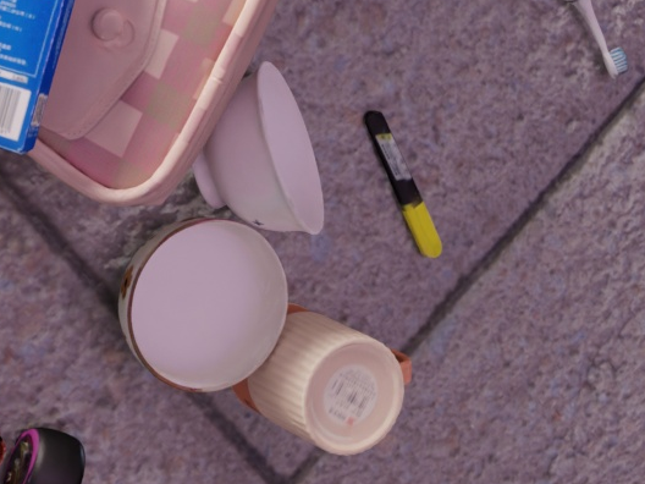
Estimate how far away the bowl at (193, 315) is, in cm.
74.2
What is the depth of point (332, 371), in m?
0.731
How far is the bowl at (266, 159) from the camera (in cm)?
74.4
